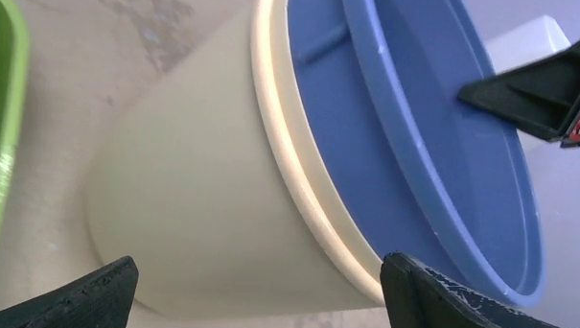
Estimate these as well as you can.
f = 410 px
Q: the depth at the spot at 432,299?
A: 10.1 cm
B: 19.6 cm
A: A
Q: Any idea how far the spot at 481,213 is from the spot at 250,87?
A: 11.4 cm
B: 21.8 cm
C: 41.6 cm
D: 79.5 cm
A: B
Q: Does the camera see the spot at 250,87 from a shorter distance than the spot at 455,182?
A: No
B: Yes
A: B
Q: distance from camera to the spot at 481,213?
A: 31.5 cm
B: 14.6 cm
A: A
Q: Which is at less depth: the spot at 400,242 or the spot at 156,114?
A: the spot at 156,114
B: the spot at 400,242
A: B
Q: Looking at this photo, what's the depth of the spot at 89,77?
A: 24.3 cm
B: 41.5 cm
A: B
